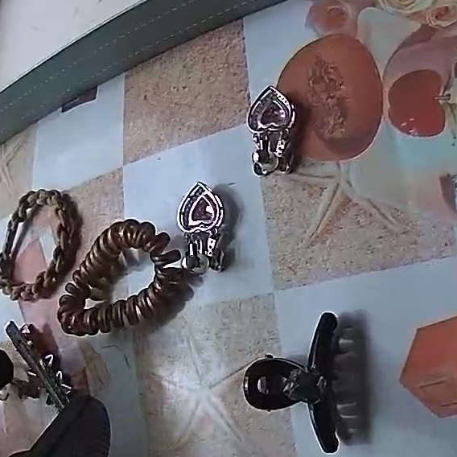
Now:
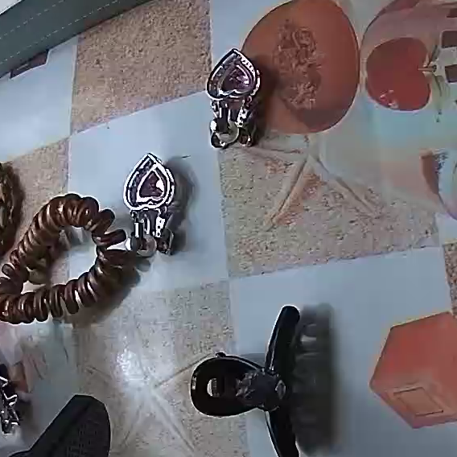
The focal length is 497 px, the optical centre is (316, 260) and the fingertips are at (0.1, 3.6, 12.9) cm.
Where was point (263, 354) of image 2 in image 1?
[305, 356]
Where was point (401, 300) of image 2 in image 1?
[425, 304]
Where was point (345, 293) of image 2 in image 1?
[376, 300]
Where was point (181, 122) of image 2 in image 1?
[227, 152]
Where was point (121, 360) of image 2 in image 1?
[178, 366]
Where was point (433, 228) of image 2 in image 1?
[452, 241]
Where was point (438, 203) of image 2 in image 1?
[455, 218]
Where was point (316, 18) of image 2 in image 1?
[342, 54]
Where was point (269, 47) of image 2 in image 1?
[302, 82]
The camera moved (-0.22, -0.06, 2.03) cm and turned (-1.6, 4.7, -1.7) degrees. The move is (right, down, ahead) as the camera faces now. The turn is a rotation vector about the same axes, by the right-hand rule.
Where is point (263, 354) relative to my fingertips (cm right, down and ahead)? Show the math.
Same point in image 1: (305, 356)
Lens distortion: small
Corrected for the turn = (305, 356) rotated by (1.6, -4.7, 1.7) degrees = (262, 341)
Parallax in y = 341 - 354 = -13 px
Pixels from centre = 341 - 260 = 81 px
Depth = (focal length * move down - pixels from centre * move ahead) / parallax = (497 * (-0.06) - 81 * 2.03) / (-13) = (-29.82 - 164.43) / (-13) = -194.25 / (-13) = 14.9 cm
Right of the camera = (x - centre x) * depth / focal length = (263 - 316) * 14.9 / 497 = -1.6 cm
Down from the camera = (y - centre y) * depth / focal length = (354 - 260) * 14.9 / 497 = 2.8 cm
From the fingertips = (right, down, depth) - fingertips = (-1.6, 2.8, 14.9) - (0.1, 3.6, 12.9) = (-1.7, -0.8, 2.0) cm
Would closing now pinch that exact spot? no
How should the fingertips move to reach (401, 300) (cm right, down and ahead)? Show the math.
Same point in image 1: (425, 304)
Lens distortion: small
Corrected for the turn = (425, 304) rotated by (1.6, -4.7, 1.7) degrees = (382, 292)
Parallax in x = 382 - 401 = -19 px
Pixels from centre = 382 - 316 = 66 px
Depth = (focal length * move right - pixels from centre * move ahead) / parallax = (497 * (-0.22) - 66 * 2.03) / (-19) = (-109.34 - 133.98) / (-19) = -243.32 / (-19) = 12.8 cm
Right of the camera = (x - centre x) * depth / focal length = (401 - 316) * 12.8 / 497 = 2.2 cm
Down from the camera = (y - centre y) * depth / focal length = (300 - 260) * 12.8 / 497 = 1.0 cm
From the fingertips = (right, down, depth) - fingertips = (2.2, 1.0, 12.8) - (0.1, 3.6, 12.9) = (2.1, -2.6, -0.1) cm
Would closing now pinch that exact spot? no
